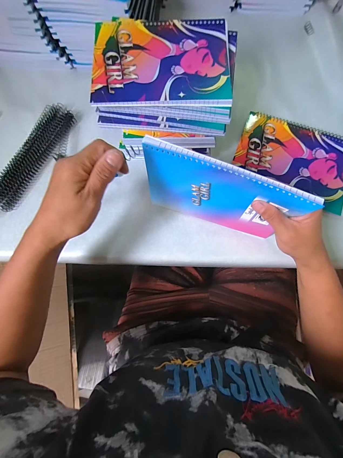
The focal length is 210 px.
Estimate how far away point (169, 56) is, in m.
0.310
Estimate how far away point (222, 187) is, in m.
0.285
